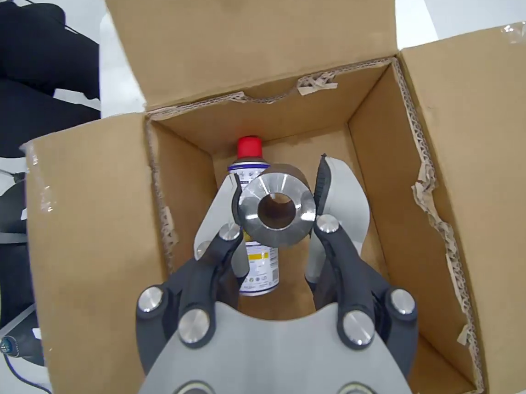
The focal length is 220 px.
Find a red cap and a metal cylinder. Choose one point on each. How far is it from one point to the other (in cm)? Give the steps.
Red cap: at (249, 146), depth ≈ 29.0 cm
Metal cylinder: at (276, 205), depth ≈ 10.6 cm
Gap in the image plane ≈ 6.9 cm
Depth gap = 29.0 − 10.6 = 18.4 cm
Straight-line distance = √(gap in the image plane² + depth gap²) = √(6.9² + 18.4²) = 19.7 cm
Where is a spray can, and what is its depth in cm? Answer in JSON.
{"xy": [262, 279], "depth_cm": 25.5}
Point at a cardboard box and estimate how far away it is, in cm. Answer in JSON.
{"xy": [457, 138], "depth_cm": 16.8}
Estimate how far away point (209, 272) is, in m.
0.07
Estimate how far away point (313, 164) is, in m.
0.33
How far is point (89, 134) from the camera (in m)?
0.18
